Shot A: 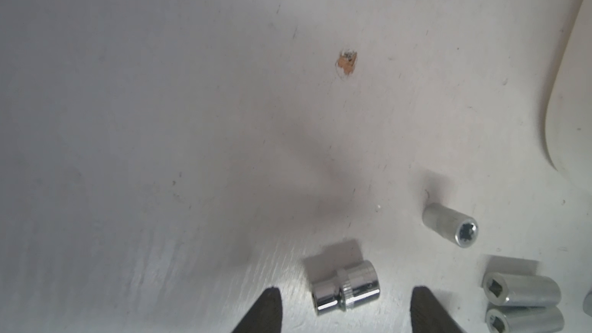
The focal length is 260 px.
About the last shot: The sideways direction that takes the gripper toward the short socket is right.
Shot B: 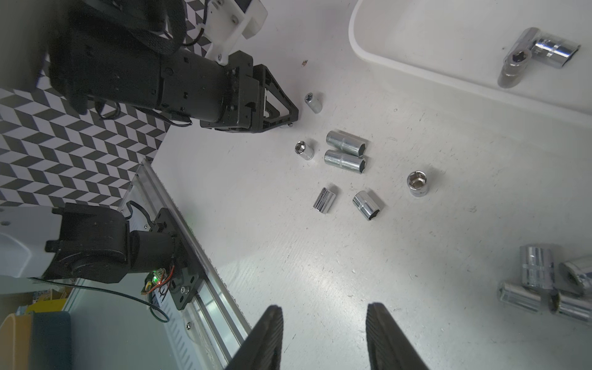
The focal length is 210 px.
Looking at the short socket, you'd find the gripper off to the left in this shot.
